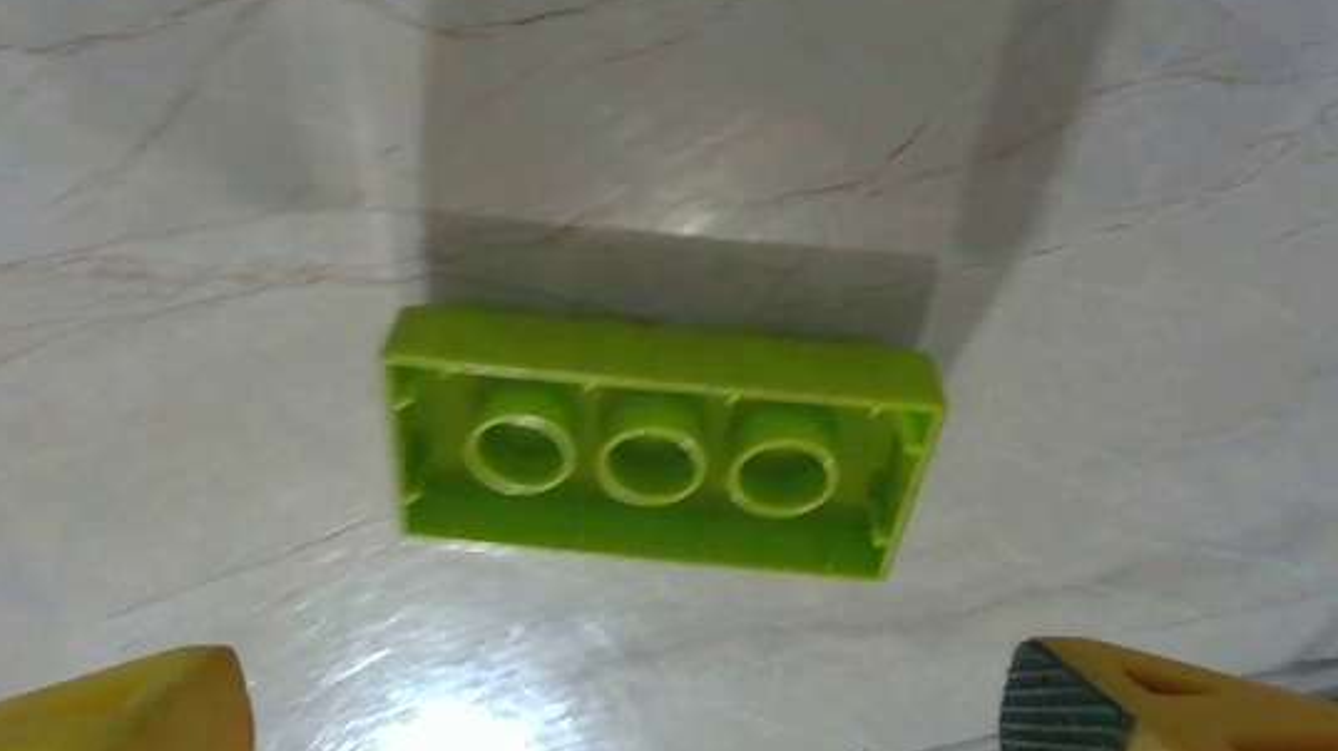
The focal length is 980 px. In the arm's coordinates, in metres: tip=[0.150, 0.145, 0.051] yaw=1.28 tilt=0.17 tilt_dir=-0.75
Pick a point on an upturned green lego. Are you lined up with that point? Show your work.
Upturned green lego: pixel (662, 448)
Spot straight below the gripper: (645, 459)
Error right in the image ~ 0.001 m
Error up in the image ~ -0.001 m
Image right, in the arm's axes = (cos(yaw), sin(yaw)) = (cos(1.28), sin(1.28)) = (0.287, 0.958)
Image up, in the arm's axes = (-sin(yaw), cos(yaw)) = (-0.958, 0.287)
Move = error right * image right + error up * image up = 0.001 * (0.287, 0.958) + (-0.001) * (-0.958, 0.287) = (0.001, 0.001) m
Goal = tip + move = (0.150, 0.145) + (0.001, 0.001) = (0.151, 0.146) m
Distance to move = sqrt(0.001**2 + 0.001**2) = 0.001 m
Lined up (within 0.02 m)? 0.001 < 0.02, so yes
